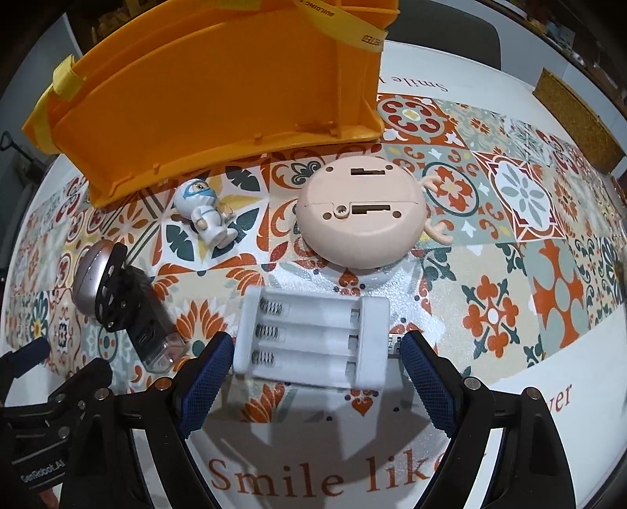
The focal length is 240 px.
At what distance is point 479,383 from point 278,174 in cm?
17.7

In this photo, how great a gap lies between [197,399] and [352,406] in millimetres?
79

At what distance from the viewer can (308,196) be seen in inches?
4.79

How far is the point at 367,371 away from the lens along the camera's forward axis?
0.104 metres

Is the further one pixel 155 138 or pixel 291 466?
pixel 155 138

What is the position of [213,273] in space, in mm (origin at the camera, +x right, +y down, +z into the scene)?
(-65, 3, 143)

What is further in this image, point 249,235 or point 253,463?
point 249,235

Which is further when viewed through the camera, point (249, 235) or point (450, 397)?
point (249, 235)

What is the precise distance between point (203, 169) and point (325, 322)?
163mm

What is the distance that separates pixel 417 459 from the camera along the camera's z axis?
9.7cm

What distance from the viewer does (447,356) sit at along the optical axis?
4.63 inches

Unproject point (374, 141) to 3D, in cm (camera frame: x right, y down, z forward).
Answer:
(4.8, -10.8, 17.9)

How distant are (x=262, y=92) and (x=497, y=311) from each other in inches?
8.30

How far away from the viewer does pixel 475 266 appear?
13.6 cm

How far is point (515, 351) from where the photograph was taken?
0.370 feet

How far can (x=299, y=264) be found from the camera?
142 millimetres

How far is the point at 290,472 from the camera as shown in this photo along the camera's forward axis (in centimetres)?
9.8

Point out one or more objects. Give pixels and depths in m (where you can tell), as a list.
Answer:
- dark chair [443,27]
- white battery holder [313,338]: 0.120 m
- brown woven box [576,117]
- small white figurine [204,213]: 0.129 m
